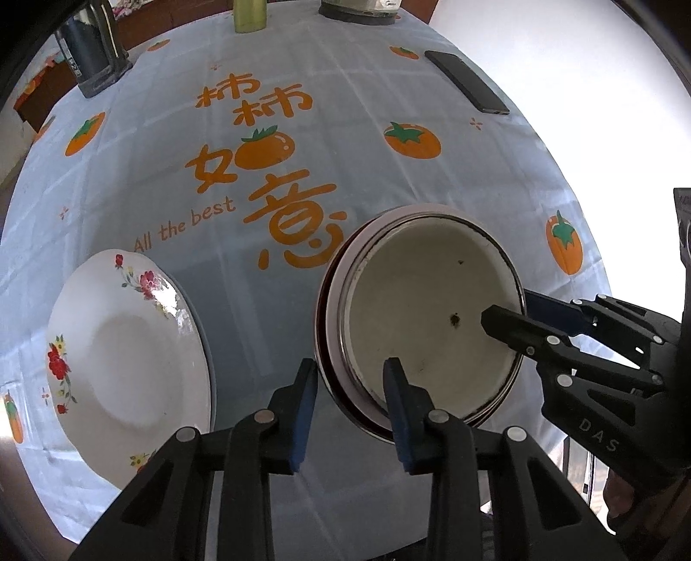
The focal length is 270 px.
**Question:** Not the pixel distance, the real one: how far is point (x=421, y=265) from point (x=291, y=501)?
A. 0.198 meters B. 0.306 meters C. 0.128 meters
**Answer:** A

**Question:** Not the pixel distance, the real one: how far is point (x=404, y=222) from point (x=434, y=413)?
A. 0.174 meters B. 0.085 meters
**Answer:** B

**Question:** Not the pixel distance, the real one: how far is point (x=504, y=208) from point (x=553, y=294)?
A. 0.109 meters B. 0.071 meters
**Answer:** A

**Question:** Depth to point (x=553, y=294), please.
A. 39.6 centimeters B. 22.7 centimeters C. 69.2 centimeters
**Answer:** B

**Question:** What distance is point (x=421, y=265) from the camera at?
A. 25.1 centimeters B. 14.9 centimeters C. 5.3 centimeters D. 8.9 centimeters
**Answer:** B

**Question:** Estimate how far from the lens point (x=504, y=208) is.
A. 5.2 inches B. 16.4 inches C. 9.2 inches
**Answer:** C

